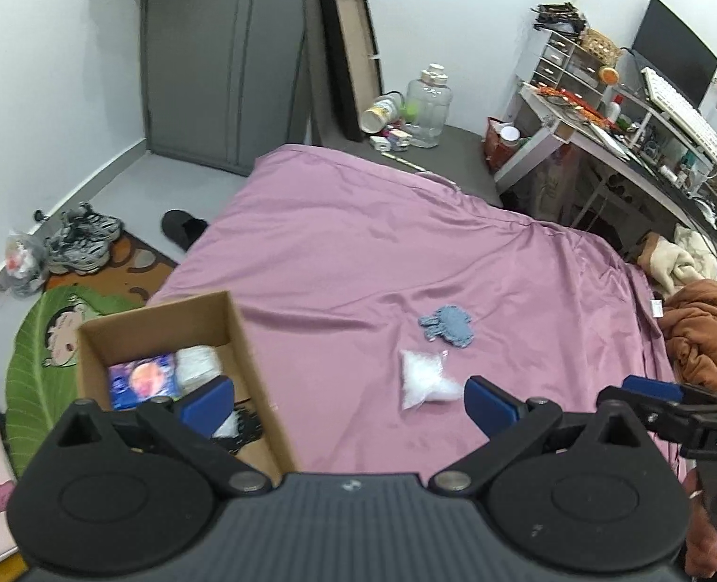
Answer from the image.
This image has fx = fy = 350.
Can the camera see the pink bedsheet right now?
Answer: Yes
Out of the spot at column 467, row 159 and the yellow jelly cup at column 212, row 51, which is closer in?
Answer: I can't find the yellow jelly cup in this picture.
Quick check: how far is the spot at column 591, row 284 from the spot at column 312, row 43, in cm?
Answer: My estimate is 74.4 centimeters.
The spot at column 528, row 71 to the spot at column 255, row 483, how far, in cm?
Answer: About 105.7 centimeters, straight-line.
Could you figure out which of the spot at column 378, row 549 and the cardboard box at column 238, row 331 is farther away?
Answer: Farther: the cardboard box at column 238, row 331
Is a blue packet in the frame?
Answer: Yes
